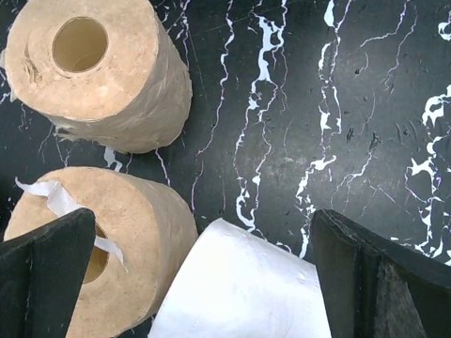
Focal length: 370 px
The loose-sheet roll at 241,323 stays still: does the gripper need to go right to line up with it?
yes
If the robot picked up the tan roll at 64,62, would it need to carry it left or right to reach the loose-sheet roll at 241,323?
right
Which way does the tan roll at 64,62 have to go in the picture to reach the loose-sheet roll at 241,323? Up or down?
down
